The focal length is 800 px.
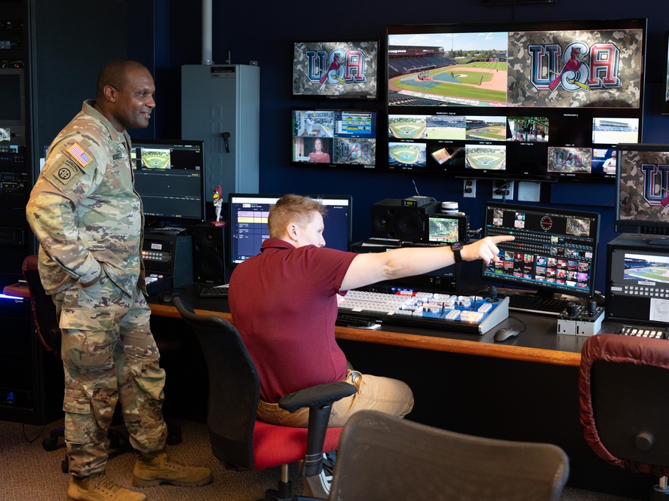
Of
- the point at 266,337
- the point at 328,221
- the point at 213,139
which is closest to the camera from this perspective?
the point at 266,337

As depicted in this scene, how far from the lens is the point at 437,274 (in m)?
3.48

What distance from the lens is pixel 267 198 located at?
12.1ft

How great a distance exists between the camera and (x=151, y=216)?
413 centimetres

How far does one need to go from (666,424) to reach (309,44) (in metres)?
3.62

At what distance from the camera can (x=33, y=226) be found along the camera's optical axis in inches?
110

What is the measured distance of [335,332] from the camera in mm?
3008

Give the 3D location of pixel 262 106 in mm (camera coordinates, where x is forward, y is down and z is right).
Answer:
(5508, -986, -490)

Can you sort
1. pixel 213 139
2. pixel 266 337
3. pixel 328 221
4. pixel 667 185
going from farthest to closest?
1. pixel 213 139
2. pixel 328 221
3. pixel 667 185
4. pixel 266 337

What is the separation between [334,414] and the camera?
104 inches

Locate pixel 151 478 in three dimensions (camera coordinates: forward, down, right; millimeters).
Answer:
(3263, 922, -739)

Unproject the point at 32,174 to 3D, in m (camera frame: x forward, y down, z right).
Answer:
(3.91, -0.37, -1.46)

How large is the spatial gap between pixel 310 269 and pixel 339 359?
1.24 feet

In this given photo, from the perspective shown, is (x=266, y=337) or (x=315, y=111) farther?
(x=315, y=111)

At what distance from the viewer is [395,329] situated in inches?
119

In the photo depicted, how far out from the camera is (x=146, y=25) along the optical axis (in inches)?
218

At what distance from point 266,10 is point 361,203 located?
4.79 ft

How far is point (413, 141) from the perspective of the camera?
16.4ft

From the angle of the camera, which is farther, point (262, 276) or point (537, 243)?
point (537, 243)

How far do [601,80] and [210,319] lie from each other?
3063mm

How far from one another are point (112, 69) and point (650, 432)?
7.20ft

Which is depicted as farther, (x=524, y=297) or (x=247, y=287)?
(x=524, y=297)

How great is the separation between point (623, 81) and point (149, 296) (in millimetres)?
2812
